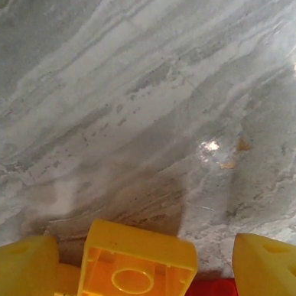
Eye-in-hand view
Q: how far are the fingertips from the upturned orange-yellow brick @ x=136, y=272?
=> roughly 0.6 centimetres
